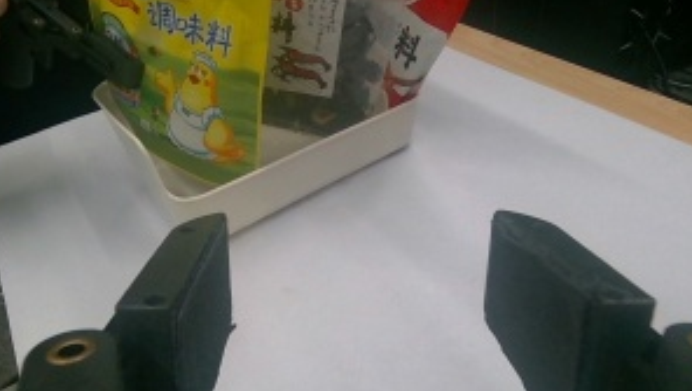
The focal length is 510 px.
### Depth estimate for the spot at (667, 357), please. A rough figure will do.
The camera is separated from the spot at (667, 357) by 6 centimetres.

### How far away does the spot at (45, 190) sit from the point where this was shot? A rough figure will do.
The estimated depth of the spot at (45, 190) from the camera is 44 centimetres.

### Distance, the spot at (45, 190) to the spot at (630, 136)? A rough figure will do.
The segment joining the spot at (45, 190) and the spot at (630, 136) has a length of 51 centimetres.

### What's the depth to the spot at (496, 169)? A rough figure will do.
The camera sees the spot at (496, 169) at a depth of 42 centimetres.

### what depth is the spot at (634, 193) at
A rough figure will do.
The camera is separated from the spot at (634, 193) by 39 centimetres.

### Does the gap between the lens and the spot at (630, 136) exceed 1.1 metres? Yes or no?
No.

